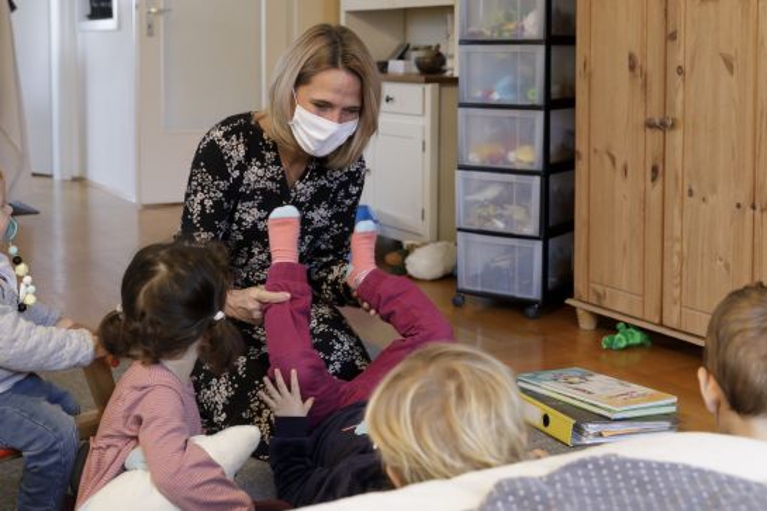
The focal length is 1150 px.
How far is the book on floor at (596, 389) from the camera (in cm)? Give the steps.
Edge pixels: (528, 372), (670, 414)
Real size ≈ 35.0 cm
Size in the image = sqrt((670 - 528)^2 + (414 - 372)^2) = 148 px
Depth = focal length * real size / size in the image = 1150 * 35.0 / 148 = 272.0 cm
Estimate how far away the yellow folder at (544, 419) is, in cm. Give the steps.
Edge pixels: (520, 394), (575, 424)
Real size ≈ 14.2 cm
Size in the image = sqrt((575 - 520)^2 + (424 - 394)^2) = 63 px
Depth = focal length * real size / size in the image = 1150 * 14.2 / 63 = 259.2 cm
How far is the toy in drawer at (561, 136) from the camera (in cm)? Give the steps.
Edge pixels: (561, 109), (561, 161)
Real size ≈ 17.7 cm
Size in the image = 161 - 109 = 52 px
Depth = focal length * real size / size in the image = 1150 * 17.7 / 52 = 391.4 cm
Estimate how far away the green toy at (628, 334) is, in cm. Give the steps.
Edge pixels: (600, 344), (648, 336)
Real size ≈ 14.7 cm
Size in the image = sqrt((648 - 600)^2 + (344 - 336)^2) = 49 px
Depth = focal length * real size / size in the image = 1150 * 14.7 / 49 = 345.0 cm
